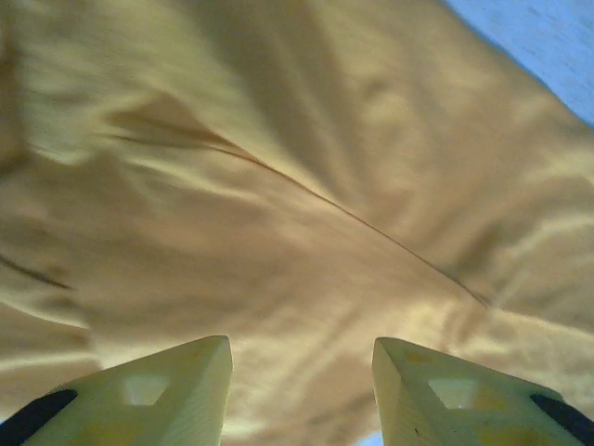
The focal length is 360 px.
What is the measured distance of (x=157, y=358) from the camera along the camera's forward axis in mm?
76

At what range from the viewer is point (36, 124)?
0.110 meters

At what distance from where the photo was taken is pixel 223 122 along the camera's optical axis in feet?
0.426

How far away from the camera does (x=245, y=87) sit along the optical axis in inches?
5.22

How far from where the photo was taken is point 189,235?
5.51 inches

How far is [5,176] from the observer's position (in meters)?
0.110

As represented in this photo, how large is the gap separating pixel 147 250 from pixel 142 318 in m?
0.028

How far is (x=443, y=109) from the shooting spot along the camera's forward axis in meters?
0.171

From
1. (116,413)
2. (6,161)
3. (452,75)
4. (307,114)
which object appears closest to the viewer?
(116,413)

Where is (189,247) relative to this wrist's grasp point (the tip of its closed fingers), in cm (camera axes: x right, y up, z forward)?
(-4.3, 2.4, 4.8)

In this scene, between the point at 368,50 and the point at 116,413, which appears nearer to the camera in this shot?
the point at 116,413

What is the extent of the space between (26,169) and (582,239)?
0.310 m

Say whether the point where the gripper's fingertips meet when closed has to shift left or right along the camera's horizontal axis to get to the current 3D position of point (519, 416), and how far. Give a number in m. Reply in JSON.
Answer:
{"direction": "right", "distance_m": 0.034}

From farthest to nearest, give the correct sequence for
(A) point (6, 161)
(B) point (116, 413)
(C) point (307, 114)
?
(C) point (307, 114), (A) point (6, 161), (B) point (116, 413)

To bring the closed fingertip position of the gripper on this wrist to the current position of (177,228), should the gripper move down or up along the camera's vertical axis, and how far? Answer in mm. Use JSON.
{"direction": "up", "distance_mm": 32}

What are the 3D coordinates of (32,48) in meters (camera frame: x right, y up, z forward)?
(-0.077, 0.050, 0.104)

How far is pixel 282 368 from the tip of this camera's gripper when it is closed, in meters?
0.092

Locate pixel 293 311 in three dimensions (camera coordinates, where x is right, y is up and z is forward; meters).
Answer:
(-0.002, -0.042, 0.171)

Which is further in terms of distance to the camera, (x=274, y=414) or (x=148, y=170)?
(x=274, y=414)

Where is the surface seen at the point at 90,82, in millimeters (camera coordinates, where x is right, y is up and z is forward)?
(-64, 43, 111)

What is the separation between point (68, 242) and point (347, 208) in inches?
4.34

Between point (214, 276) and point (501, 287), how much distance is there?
0.594 feet

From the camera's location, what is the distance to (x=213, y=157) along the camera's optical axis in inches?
5.22

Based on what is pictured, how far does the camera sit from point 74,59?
0.353 feet

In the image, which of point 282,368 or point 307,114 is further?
point 282,368

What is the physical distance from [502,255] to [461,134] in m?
0.085

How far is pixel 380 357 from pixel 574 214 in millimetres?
220
